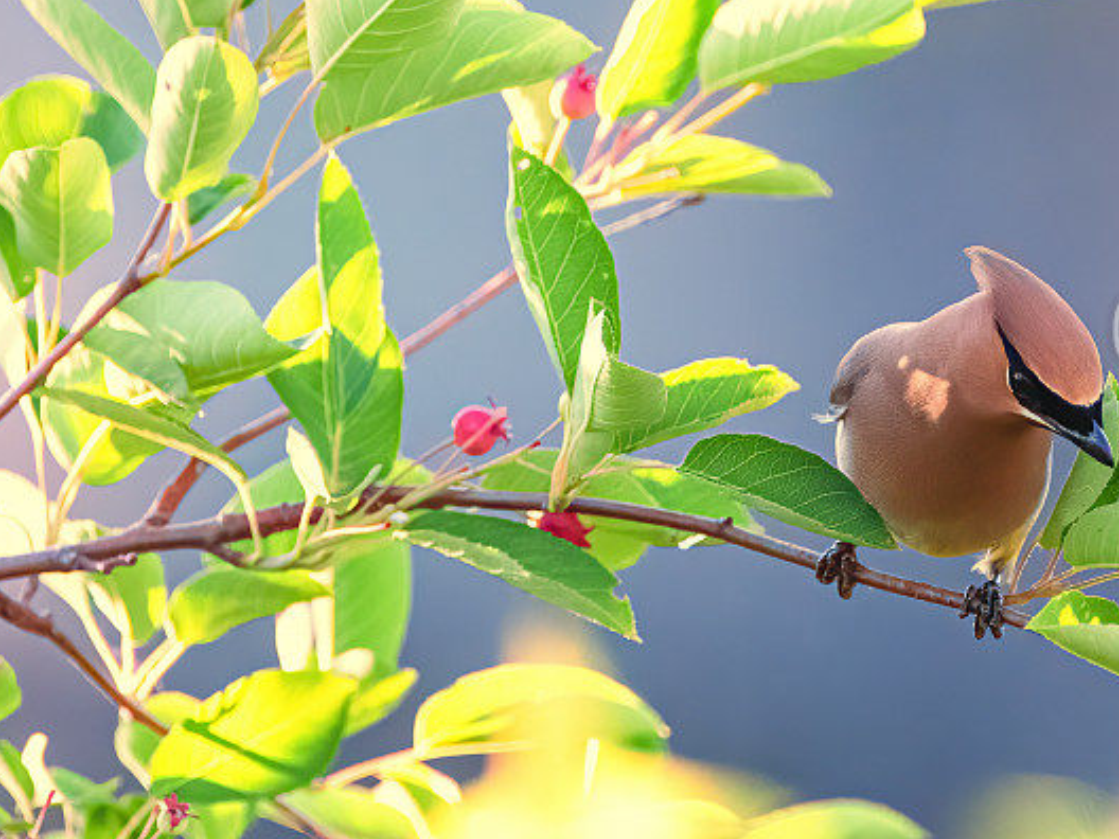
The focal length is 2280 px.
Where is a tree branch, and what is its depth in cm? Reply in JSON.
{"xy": [410, 346], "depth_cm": 35.9}
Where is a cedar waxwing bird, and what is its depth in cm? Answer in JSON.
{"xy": [967, 424], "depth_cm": 44.1}
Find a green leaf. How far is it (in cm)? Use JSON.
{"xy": [344, 344], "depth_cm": 32.9}
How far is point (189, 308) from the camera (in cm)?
32.5
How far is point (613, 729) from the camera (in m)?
0.37
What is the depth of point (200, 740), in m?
0.35
